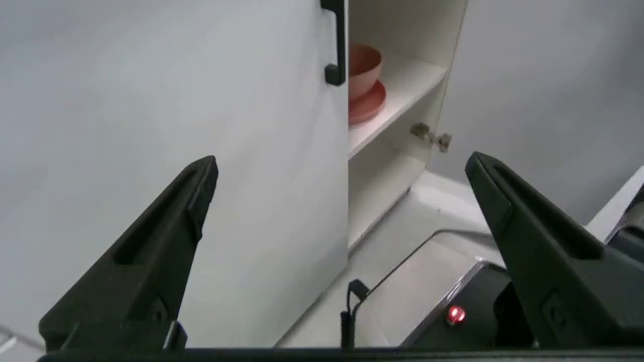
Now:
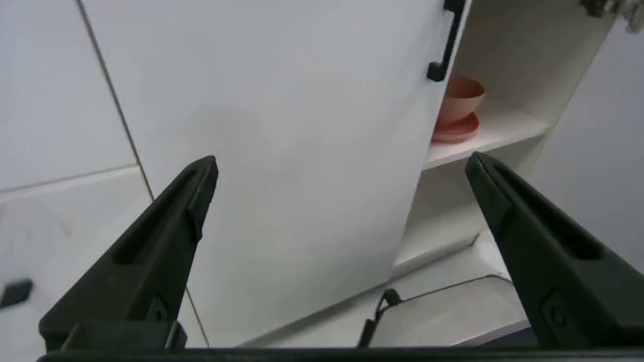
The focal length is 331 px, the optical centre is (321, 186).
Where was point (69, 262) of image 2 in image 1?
out of view
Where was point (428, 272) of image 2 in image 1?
[379, 235]
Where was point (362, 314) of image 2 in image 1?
[333, 304]
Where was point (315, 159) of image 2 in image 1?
[237, 215]
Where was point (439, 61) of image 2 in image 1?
[334, 63]
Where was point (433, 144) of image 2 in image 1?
[351, 129]
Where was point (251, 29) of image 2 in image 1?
[93, 128]
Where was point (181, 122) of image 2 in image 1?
[50, 267]
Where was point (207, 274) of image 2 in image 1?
out of view
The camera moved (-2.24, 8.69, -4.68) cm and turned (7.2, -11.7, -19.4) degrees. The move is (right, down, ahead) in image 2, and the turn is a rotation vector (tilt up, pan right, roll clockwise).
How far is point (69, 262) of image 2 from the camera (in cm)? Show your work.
Match in image 1: out of view, so can't triangulate
Estimated depth ≈ 33.5 cm
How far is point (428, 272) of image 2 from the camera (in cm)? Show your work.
Match in image 1: (379, 235)
Lens distortion: small
Without the rotation = (379, 235) rotated by (-7.2, 11.7, 19.4) degrees = (425, 312)
Parallax in y = 312 − 272 = 40 px
Pixels from centre = 312 − 186 = 126 px
Depth = (focal length × move down − pixels from centre × move ahead) / parallax = (331 × 8.69 − 126 × (-4.68)) / 40 = (2876.39 − (-589.68)) / 40 = 3466.07 / 40 = 86.7 cm
